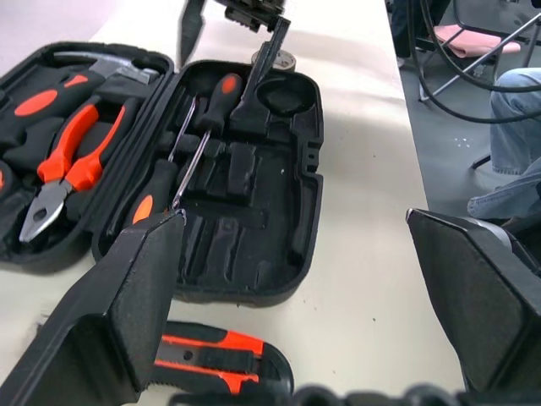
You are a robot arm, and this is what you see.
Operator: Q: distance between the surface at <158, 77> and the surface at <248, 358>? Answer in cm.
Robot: 27.0 cm
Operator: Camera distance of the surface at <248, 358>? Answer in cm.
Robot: 18.5 cm
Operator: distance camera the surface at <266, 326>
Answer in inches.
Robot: 8.2 in
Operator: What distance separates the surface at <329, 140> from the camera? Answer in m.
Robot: 0.317 m
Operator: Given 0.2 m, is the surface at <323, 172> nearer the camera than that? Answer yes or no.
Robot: No
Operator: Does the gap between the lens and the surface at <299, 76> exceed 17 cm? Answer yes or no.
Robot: Yes
